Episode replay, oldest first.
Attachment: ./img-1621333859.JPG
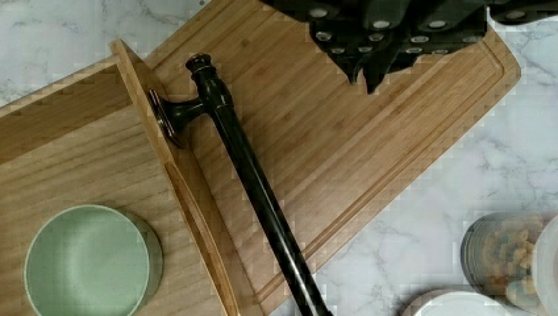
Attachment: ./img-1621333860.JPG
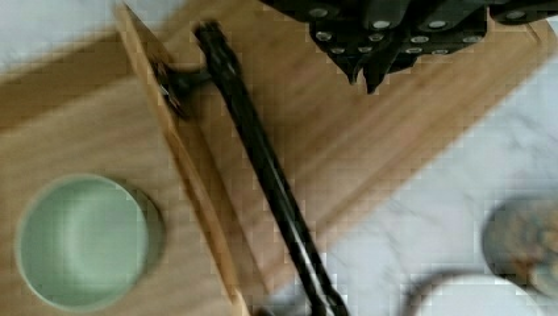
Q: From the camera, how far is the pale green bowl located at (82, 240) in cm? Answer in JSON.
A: {"estimate_cm": 38.4}
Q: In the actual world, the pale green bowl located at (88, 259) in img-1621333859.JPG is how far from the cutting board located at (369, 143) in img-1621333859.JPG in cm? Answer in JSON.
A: {"estimate_cm": 30.6}
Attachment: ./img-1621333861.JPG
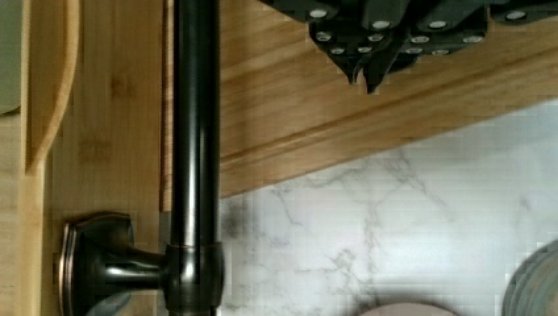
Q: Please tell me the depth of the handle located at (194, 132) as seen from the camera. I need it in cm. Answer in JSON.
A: {"estimate_cm": 18.2}
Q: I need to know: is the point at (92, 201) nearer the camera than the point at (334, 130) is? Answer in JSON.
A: {"estimate": true}
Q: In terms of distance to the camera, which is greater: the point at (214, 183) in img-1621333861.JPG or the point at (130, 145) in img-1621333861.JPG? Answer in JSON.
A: {"estimate": "point at (130, 145) in img-1621333861.JPG"}
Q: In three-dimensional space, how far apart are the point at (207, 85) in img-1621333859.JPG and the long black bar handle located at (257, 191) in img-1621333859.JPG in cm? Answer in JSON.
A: {"estimate_cm": 10.5}
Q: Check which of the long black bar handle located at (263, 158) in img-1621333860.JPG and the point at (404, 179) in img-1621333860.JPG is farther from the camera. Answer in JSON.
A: {"estimate": "point at (404, 179) in img-1621333860.JPG"}
